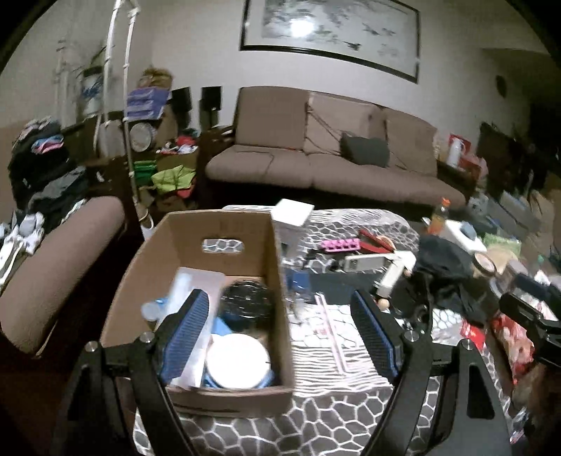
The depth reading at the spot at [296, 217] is 47.2 cm.
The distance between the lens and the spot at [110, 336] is 15.1 cm.
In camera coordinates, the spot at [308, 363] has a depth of 29.5 cm.
